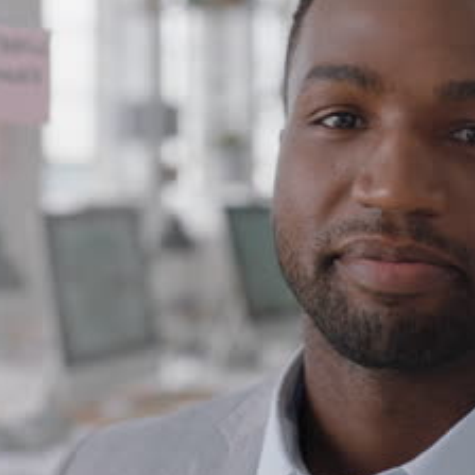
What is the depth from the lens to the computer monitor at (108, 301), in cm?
215.2
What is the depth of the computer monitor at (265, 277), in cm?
275.9
